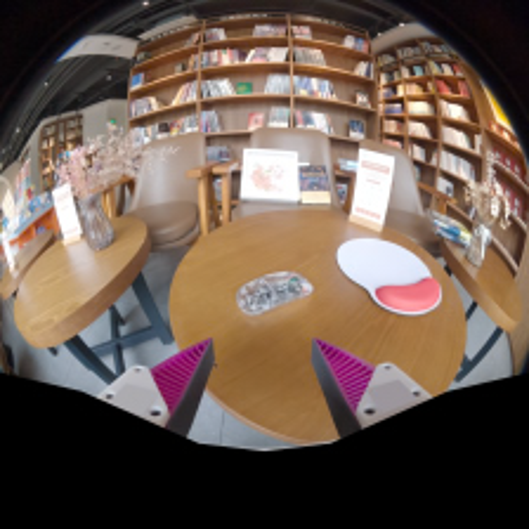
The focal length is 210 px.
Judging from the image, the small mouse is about 10.9 cm long.
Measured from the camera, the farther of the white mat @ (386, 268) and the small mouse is the white mat.
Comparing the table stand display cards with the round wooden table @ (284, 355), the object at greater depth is the table stand display cards.
